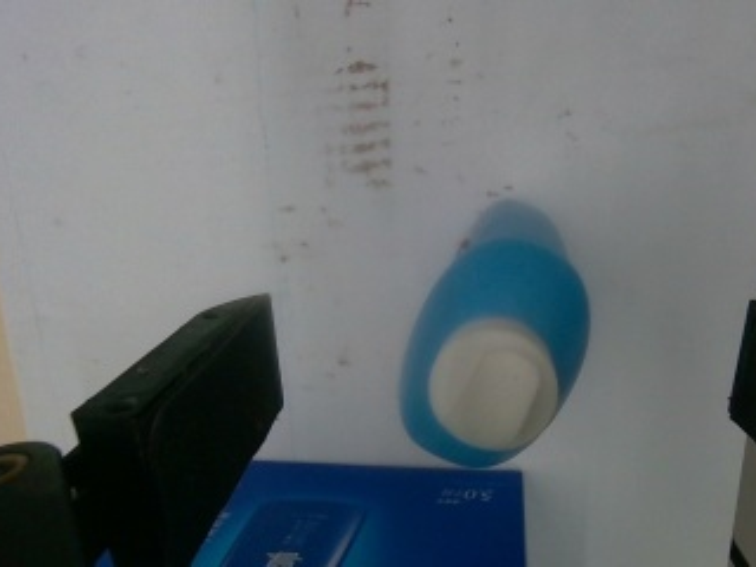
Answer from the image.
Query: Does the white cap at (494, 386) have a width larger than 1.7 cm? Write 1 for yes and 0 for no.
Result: 1
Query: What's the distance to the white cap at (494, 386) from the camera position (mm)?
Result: 139 mm
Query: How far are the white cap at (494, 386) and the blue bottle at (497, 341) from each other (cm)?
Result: 1.3 cm
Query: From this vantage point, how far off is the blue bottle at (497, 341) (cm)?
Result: 13.6 cm
